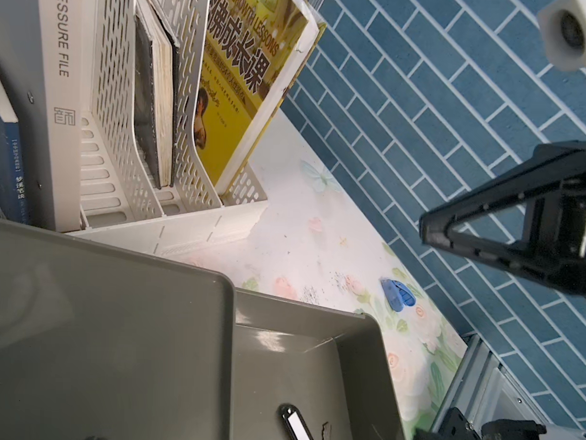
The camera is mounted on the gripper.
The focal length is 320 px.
distance between the surface at (215,249) and the surface at (405,158):
17.8 in
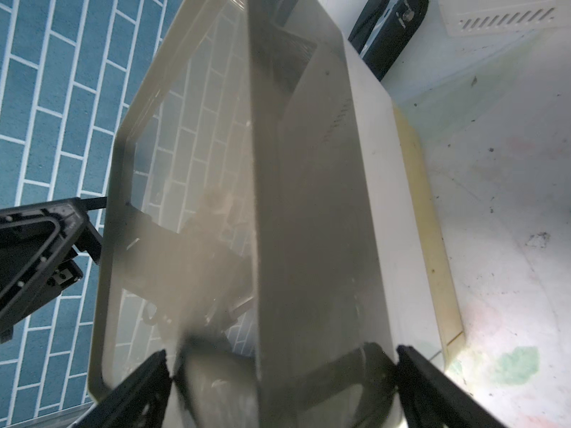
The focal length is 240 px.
distance between the surface at (77,185) and the surface at (486,267):
25.9 in
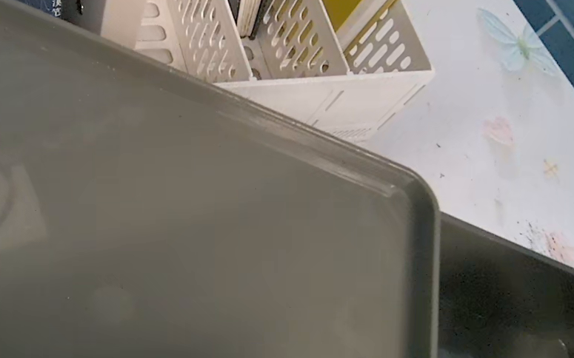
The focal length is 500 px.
distance between the surface at (294,49) and the surface at (207,41):
3.2 in
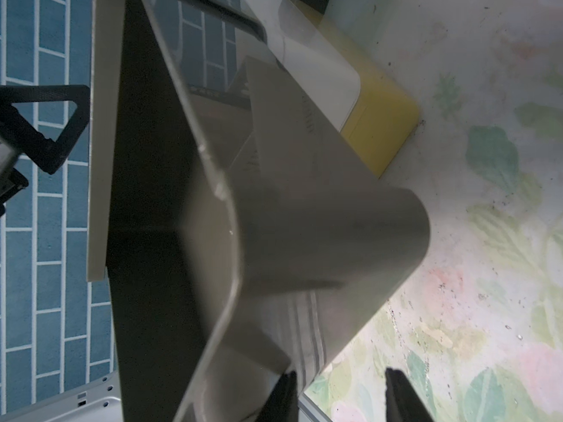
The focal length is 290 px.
distance between the surface at (493,410) and the surface at (473,40):
9.9 in
